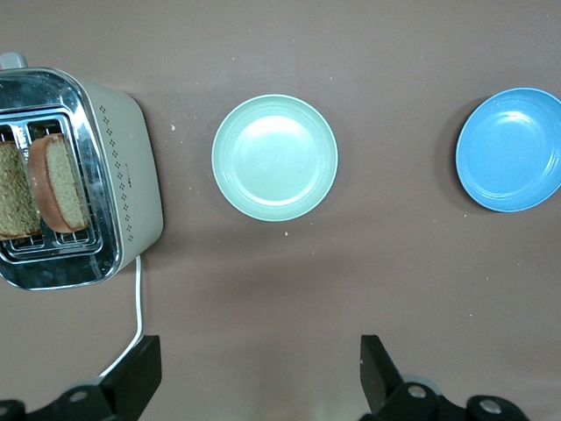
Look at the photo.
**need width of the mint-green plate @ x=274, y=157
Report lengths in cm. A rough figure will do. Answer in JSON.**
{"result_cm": 20}

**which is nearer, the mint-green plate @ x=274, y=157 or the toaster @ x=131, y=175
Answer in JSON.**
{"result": "toaster"}

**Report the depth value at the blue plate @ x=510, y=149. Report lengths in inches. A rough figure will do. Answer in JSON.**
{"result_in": 22}

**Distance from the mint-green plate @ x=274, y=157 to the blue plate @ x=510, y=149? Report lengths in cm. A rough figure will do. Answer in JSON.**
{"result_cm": 39}

